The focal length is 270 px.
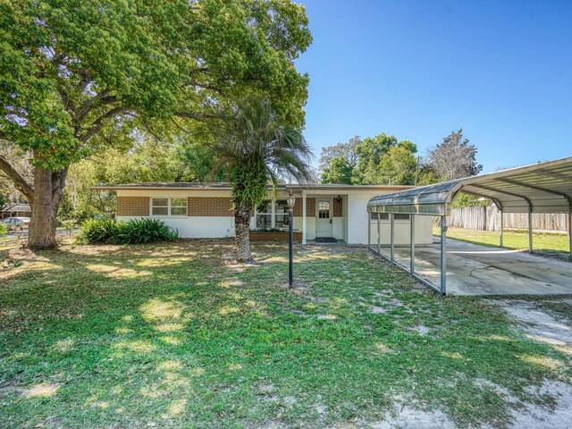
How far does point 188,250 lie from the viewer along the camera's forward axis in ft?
36.9

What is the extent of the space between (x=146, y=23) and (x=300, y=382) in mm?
9781

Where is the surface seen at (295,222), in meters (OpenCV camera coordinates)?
(0.52, 0.42, 14.66)

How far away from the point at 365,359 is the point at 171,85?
856 cm

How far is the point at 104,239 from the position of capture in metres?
12.9

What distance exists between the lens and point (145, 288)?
6.13 m

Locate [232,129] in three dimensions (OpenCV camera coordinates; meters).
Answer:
(-1.67, -2.68, 8.35)

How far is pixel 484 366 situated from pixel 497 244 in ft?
44.6

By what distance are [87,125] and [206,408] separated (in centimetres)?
1428

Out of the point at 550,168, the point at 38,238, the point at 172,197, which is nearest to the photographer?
the point at 550,168

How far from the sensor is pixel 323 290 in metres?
5.98

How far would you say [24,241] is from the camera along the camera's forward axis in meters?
12.8

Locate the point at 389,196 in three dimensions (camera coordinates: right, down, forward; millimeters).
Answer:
(3615, -642, 9328)

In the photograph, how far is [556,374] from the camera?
2.95 meters

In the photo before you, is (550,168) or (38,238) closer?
(550,168)

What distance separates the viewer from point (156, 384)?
9.00 feet

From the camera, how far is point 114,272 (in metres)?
7.64

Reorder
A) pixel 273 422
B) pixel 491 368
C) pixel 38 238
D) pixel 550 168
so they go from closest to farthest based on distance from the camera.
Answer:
pixel 273 422 → pixel 491 368 → pixel 550 168 → pixel 38 238

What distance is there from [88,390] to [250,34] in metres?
10.3

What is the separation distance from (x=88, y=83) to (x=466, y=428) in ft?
42.7

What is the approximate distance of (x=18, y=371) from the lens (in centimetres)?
297

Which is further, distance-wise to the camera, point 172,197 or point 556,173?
point 172,197

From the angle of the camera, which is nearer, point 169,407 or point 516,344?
point 169,407
